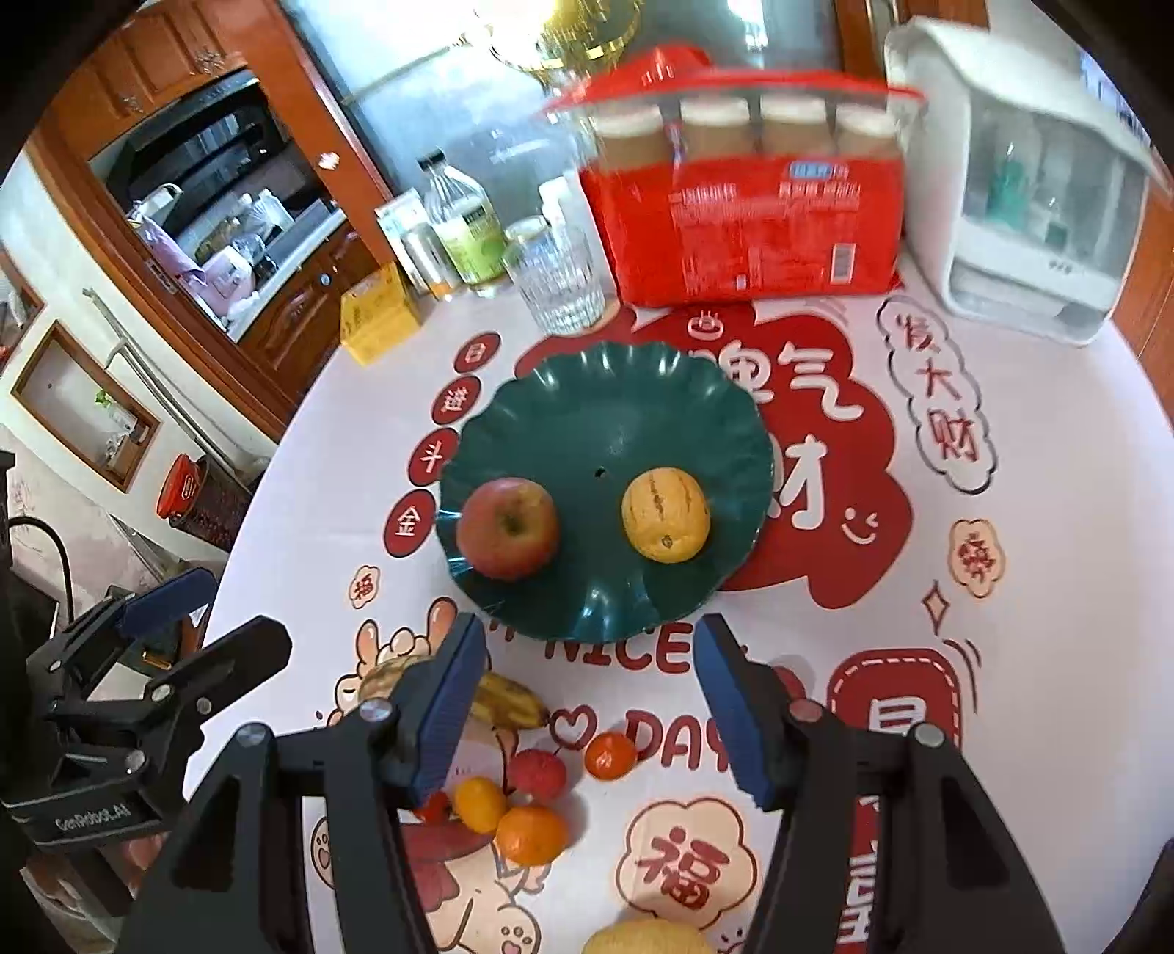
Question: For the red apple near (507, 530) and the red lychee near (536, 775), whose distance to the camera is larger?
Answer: the red apple

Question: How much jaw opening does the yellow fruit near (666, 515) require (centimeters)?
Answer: 5.1 cm

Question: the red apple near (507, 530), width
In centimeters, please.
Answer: 6.4 cm

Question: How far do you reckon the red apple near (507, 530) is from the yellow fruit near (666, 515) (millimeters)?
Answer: 94 mm

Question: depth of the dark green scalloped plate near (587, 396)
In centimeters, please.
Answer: 35.4 cm

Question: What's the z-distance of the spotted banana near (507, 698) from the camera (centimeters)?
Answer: 23.9 cm

